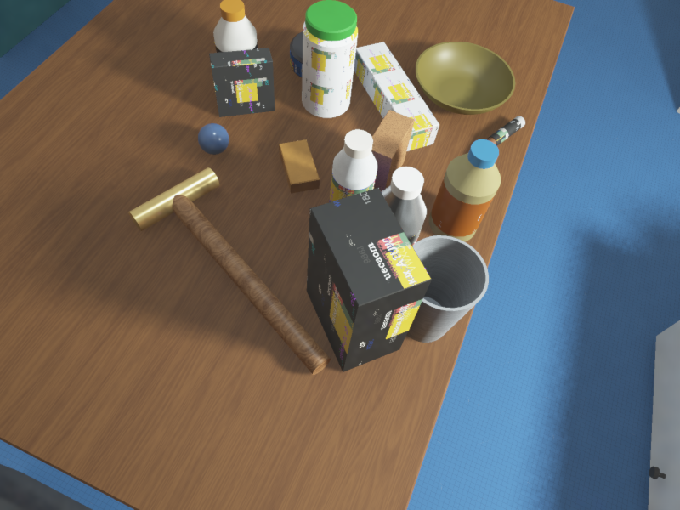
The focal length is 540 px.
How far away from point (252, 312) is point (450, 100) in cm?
43.7

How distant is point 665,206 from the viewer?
1.692 metres

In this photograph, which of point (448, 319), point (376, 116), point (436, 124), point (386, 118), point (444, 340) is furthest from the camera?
point (376, 116)

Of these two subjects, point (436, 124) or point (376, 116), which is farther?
point (376, 116)

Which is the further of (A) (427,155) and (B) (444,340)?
(A) (427,155)

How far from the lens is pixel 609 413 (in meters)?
1.334

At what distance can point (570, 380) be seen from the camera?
4.500 ft

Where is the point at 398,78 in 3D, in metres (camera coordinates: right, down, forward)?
(0.082, -0.249, 0.760)

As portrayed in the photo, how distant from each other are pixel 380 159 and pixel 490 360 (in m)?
0.905

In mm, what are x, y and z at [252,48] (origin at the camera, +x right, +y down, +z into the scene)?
(-115, -274, 713)

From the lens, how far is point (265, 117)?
0.756m

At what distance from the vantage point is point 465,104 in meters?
0.794

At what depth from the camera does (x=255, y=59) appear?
690 mm

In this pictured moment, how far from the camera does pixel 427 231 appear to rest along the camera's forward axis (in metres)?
0.676

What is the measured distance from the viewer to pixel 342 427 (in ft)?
1.784

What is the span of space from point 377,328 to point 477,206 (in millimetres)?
200

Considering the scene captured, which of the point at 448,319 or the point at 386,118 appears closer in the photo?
the point at 448,319

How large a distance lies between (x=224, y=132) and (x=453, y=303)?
0.360 metres

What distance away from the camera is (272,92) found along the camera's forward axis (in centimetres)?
73.3

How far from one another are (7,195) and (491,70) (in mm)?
686

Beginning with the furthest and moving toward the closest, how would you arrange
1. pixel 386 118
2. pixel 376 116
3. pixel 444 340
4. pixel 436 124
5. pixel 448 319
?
pixel 376 116, pixel 436 124, pixel 386 118, pixel 444 340, pixel 448 319

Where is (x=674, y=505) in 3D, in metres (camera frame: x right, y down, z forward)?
(0.701, 0.525, 1.129)

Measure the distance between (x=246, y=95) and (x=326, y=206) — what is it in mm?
320
